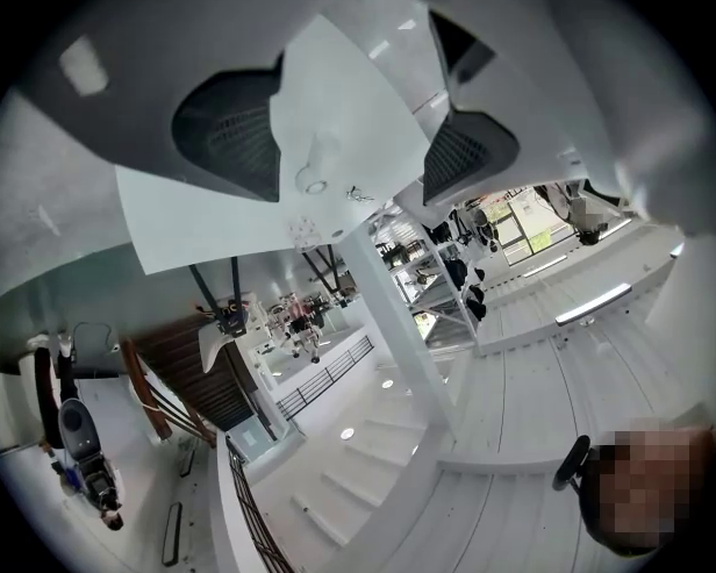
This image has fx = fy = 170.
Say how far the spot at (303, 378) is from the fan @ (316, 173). 22.4 feet
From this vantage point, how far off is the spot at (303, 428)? 16.7 feet
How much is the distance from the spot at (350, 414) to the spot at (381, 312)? 22.2 feet
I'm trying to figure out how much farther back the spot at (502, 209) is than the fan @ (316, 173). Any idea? 12.5 feet
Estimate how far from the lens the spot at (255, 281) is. 7.0 feet
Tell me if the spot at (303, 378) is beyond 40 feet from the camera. No
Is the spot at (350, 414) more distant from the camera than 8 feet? Yes
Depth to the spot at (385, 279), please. 4.9 feet
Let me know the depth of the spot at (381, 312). 4.9 feet
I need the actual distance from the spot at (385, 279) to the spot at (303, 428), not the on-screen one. 21.8 feet
